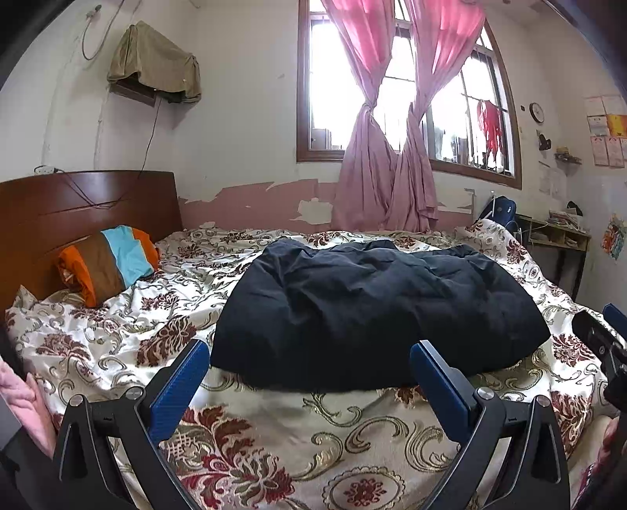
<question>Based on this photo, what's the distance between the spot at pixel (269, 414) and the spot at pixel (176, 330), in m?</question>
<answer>0.240 m.</answer>
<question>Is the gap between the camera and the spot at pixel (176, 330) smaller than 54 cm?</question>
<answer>Yes.</answer>
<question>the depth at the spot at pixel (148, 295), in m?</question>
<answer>0.691 m.</answer>
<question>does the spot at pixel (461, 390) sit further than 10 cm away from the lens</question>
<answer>No.</answer>
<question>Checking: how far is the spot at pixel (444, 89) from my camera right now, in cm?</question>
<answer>118.5 cm.</answer>
